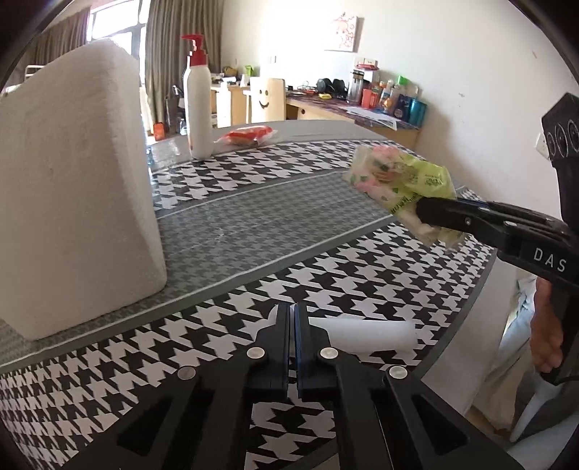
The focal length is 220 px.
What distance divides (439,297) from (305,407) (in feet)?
0.466

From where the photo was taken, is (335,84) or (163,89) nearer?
(335,84)

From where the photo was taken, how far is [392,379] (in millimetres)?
62

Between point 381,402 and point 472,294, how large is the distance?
0.593 feet

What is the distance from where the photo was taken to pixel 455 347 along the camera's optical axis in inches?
4.98

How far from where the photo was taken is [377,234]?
0.681ft

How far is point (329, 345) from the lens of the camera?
3.50 inches

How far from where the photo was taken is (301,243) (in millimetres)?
188

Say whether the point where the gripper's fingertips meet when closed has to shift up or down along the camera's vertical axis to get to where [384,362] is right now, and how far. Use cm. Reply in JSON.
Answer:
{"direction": "down", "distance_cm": 3.6}

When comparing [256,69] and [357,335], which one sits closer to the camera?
[357,335]

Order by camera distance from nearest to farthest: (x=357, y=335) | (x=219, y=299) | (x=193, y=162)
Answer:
(x=357, y=335) → (x=219, y=299) → (x=193, y=162)

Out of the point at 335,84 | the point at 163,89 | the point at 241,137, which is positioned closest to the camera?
the point at 241,137

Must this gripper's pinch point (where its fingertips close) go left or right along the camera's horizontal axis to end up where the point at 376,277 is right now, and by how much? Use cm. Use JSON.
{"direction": "right", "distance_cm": 6.9}

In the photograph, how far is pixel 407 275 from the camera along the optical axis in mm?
174

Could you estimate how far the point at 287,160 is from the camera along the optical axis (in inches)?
12.07

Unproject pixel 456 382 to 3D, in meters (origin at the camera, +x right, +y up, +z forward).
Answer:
(0.120, -0.095, 0.106)

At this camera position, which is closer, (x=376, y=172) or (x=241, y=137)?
(x=376, y=172)

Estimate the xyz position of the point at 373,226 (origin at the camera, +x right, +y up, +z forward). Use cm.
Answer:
(8.5, 2.6, 21.5)

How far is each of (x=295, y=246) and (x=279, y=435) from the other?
5.58 inches

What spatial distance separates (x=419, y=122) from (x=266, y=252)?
3.894ft

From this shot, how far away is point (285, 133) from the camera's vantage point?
40.3 cm

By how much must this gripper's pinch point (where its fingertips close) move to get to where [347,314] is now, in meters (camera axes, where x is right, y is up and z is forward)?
(0.039, -0.008, 0.014)

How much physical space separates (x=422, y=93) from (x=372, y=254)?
1199 mm

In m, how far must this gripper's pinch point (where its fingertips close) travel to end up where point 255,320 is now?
0.025

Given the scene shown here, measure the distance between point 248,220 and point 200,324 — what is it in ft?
0.353

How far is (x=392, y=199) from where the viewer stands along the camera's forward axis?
0.130 metres

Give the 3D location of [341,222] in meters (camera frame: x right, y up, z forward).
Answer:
(0.049, 0.029, 0.214)
